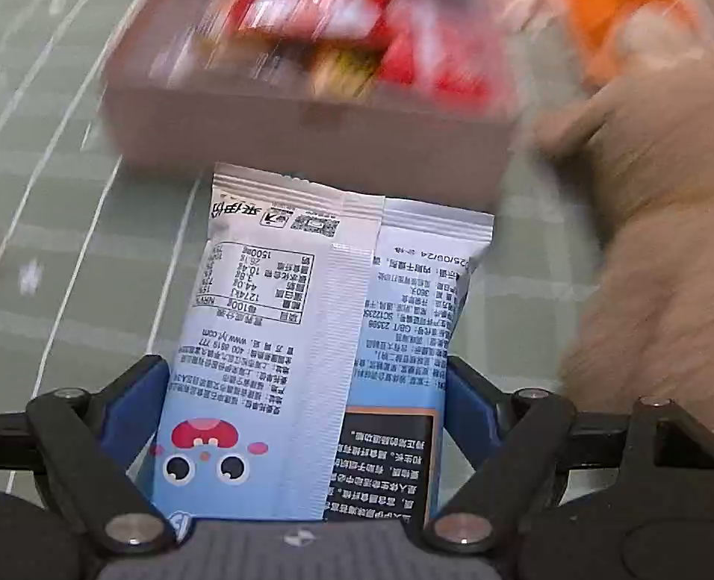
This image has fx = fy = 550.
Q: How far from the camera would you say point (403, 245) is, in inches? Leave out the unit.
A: 5.2
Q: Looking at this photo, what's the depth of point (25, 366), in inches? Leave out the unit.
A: 8.6
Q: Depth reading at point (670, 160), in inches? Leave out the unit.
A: 8.4
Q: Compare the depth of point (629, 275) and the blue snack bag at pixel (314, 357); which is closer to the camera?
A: blue snack bag at pixel (314, 357)
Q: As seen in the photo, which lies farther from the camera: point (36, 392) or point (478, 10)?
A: point (478, 10)
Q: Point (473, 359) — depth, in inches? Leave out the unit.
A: 9.6
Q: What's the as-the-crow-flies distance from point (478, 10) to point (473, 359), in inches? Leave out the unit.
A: 8.8
